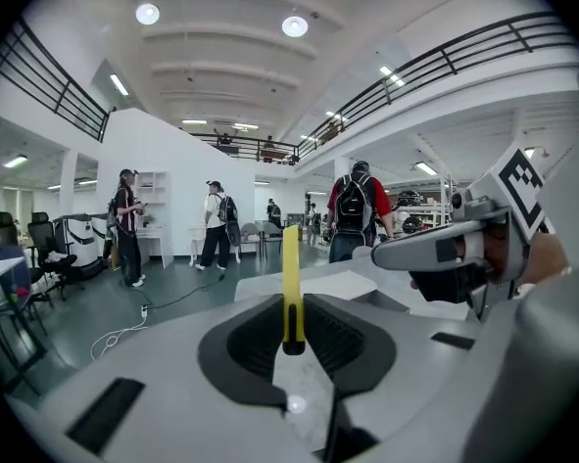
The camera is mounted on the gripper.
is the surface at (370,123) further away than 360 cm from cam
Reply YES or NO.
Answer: NO
